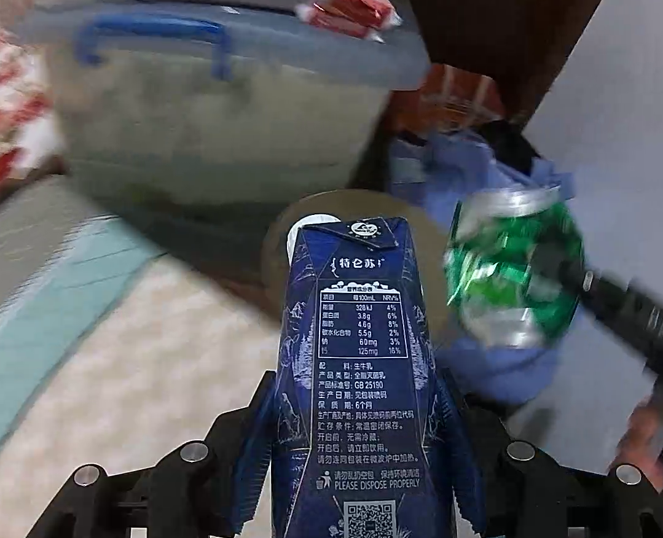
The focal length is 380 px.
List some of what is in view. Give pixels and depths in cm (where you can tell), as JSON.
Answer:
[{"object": "patterned bed cover", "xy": [121, 369], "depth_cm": 23.3}, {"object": "blue handle", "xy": [151, 27], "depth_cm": 23.8}, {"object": "beige bin", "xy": [429, 221], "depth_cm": 42.4}, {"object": "red wrapper", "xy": [349, 10], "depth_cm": 26.6}, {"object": "translucent storage box", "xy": [221, 111], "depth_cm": 33.2}, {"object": "crushed green can", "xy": [512, 271]}]

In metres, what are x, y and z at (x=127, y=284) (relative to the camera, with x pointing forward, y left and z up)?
(0.278, 0.168, -0.010)

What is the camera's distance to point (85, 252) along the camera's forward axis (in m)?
0.287

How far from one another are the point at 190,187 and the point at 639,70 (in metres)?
0.892

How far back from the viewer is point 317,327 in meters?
0.112

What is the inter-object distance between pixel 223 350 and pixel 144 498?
20.0 cm

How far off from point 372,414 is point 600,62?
1022mm

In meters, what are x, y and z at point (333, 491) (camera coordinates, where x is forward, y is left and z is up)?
(0.081, 0.000, -0.054)

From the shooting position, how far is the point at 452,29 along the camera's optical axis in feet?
2.933

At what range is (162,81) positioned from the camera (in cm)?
30.5

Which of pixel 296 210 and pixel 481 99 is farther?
pixel 481 99

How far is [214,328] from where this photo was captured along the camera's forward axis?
27.0cm

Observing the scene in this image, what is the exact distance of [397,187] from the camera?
71.4 centimetres

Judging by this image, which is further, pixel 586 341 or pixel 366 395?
pixel 586 341

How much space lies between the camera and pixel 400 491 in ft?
0.265

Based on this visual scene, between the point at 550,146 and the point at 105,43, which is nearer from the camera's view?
the point at 105,43

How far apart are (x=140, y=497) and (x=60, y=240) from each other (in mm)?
321

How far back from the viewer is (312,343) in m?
0.109
